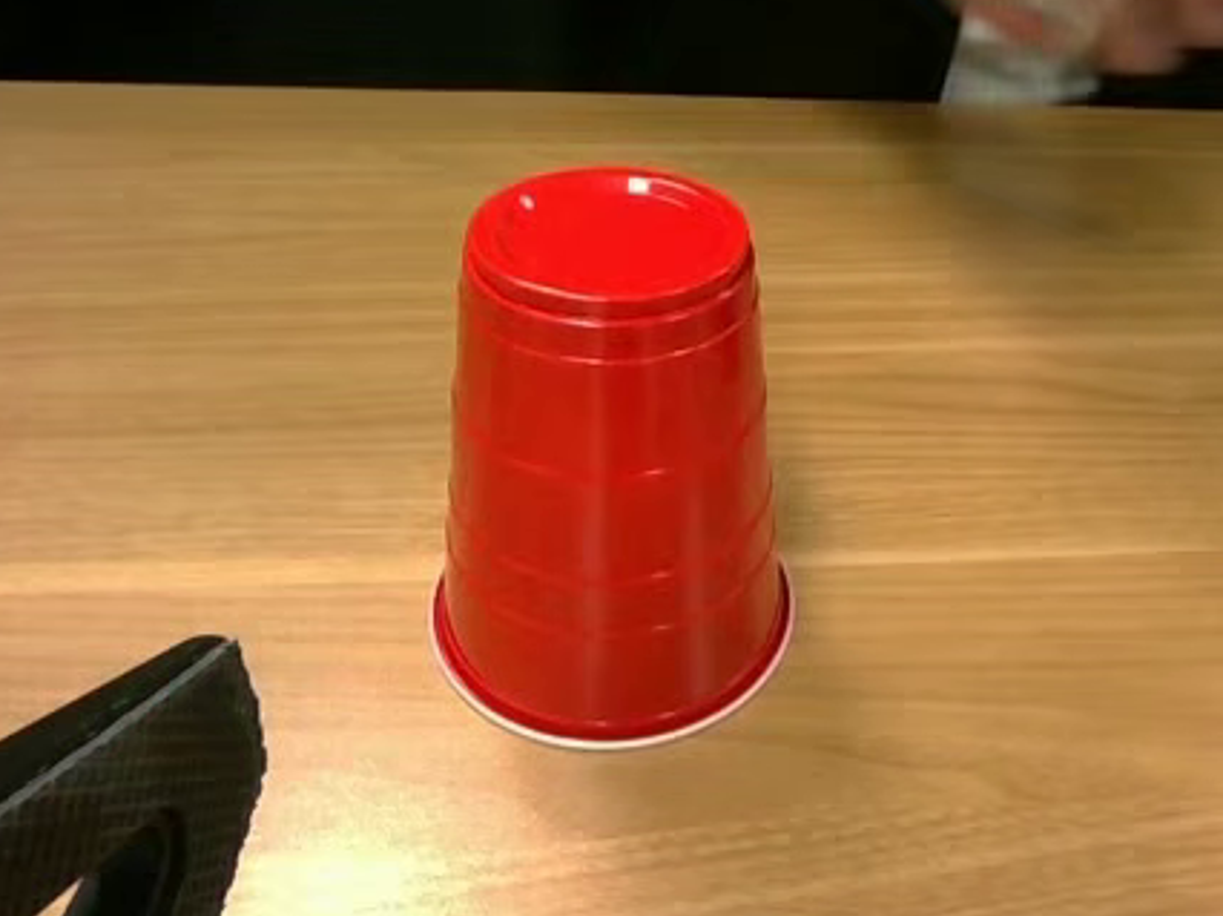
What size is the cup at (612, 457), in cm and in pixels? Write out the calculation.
Actual size ≈ 13.6 cm
Edge pixels: (612, 170), (612, 748)
Size in pixels = 748 - 170 = 578 px
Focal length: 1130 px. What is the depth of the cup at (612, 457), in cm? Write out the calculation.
Distance = focal length * actual size / size in pixels = 1130 * 13.6 / 578 = 26.6 cm
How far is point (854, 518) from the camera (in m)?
0.336
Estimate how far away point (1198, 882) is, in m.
0.244
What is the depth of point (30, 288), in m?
0.407
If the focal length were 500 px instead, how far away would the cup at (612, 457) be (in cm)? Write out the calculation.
Distance = focal length * actual size / size in pixels = 500 * 13.6 / 578 = 11.8 cm
